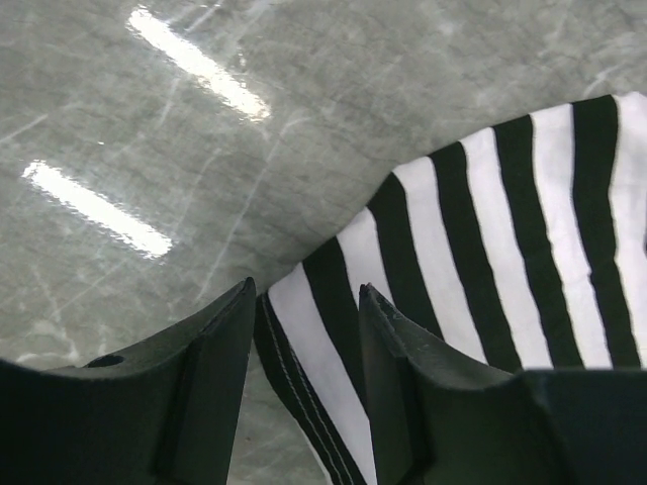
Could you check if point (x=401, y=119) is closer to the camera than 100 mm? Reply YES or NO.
NO

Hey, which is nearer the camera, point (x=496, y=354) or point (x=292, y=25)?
point (x=292, y=25)

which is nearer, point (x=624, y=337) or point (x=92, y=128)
point (x=92, y=128)

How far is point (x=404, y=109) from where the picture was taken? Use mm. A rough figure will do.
186

